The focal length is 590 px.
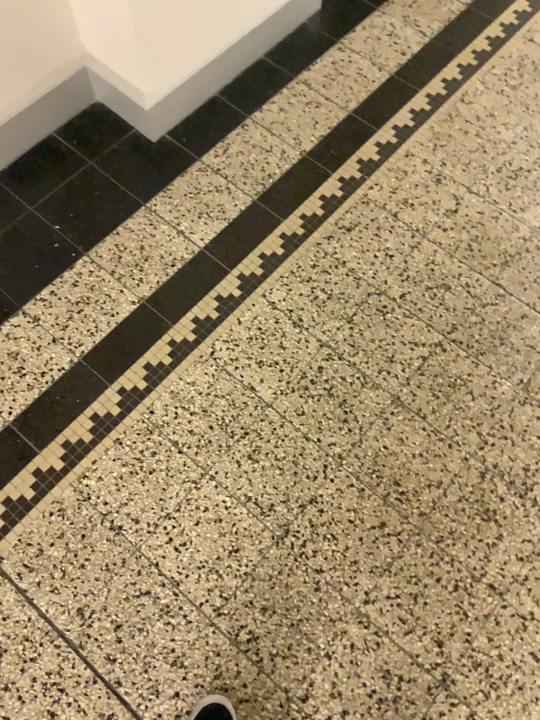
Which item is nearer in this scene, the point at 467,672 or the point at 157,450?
the point at 467,672

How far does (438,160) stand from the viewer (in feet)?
5.35

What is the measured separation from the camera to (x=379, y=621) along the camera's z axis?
1.15 meters

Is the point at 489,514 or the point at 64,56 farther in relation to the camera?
the point at 64,56

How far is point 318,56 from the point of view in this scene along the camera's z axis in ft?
5.86

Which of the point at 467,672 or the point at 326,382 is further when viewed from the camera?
the point at 326,382

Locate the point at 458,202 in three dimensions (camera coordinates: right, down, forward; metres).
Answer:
(0.50, -0.40, 1.57)

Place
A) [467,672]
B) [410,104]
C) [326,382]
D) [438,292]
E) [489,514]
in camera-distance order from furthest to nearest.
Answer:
[410,104] > [438,292] > [326,382] > [489,514] > [467,672]

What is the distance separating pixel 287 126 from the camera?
167cm

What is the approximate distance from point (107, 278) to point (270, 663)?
928mm

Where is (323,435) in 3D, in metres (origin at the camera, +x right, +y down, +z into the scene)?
(0.12, 0.18, 1.30)

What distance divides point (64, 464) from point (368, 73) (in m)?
1.39

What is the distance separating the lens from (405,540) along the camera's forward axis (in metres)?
1.21

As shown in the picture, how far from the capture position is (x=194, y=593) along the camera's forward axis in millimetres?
1167

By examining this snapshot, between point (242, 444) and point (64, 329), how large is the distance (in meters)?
0.50

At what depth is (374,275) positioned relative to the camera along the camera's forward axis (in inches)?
58.0

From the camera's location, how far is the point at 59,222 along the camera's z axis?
152 cm

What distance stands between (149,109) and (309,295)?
2.16ft

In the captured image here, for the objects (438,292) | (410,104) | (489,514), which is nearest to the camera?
(489,514)

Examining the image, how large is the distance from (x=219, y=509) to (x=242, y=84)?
1.22 metres

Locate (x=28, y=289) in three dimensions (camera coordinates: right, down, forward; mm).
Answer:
(-581, -153, 1436)

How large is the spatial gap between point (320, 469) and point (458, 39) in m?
1.42

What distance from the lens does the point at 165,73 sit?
4.99ft
